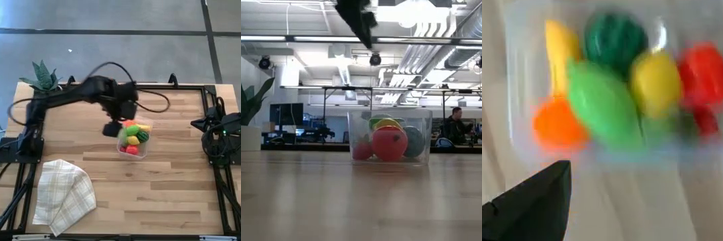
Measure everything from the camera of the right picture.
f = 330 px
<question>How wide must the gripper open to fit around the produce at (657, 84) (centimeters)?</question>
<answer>4.0 centimeters.</answer>
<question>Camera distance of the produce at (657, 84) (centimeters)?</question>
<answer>26.9 centimeters.</answer>
